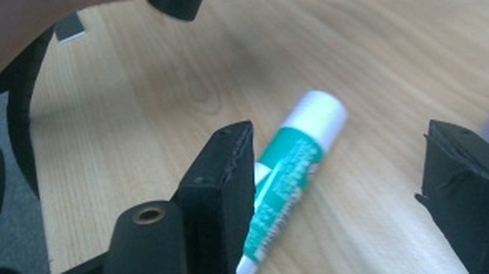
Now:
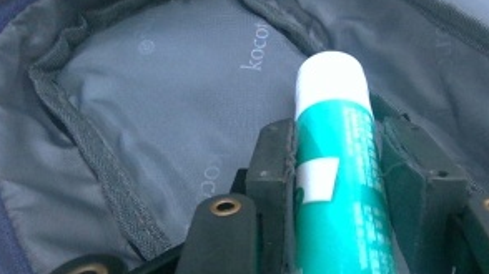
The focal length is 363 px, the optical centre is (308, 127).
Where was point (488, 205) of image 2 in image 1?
on the gripper
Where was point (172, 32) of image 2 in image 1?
out of view
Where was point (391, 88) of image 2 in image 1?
out of view
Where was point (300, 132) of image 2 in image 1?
moved
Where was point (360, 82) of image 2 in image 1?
out of view
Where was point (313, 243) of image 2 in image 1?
out of view
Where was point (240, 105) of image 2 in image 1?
out of view
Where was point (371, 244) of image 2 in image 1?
out of view
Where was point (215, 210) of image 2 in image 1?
on the gripper
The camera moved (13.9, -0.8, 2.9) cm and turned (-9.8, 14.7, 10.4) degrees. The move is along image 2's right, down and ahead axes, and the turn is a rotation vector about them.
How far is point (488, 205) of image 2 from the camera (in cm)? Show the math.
Match in image 1: it moves with the camera, so can't triangulate
Depth ≈ 6.7 cm
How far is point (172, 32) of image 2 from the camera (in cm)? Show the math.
Match in image 1: out of view, so can't triangulate
Depth ≈ 15.6 cm
